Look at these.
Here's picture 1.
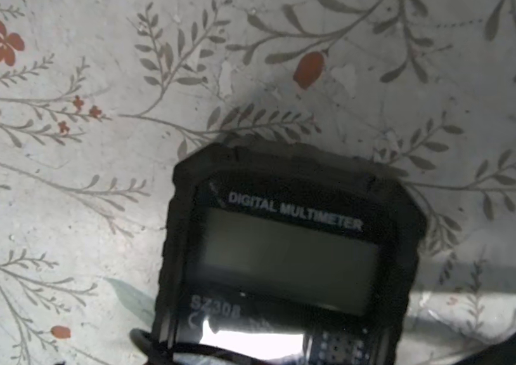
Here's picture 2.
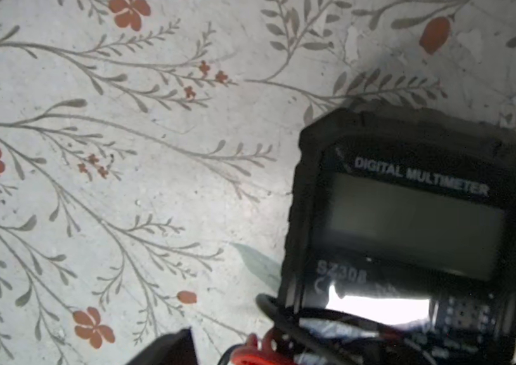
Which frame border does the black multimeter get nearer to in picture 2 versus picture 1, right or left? Right
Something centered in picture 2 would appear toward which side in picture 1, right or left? Left
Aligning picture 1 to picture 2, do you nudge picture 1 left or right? Right
